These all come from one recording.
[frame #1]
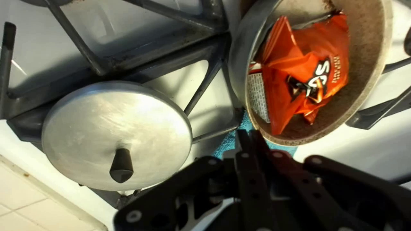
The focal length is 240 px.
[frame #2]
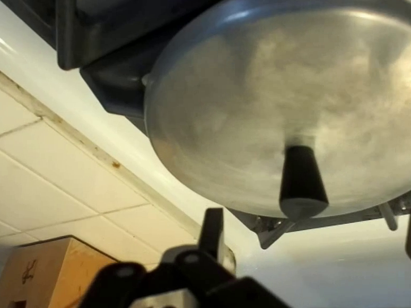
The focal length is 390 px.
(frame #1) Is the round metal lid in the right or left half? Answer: left
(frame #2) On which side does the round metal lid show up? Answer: right
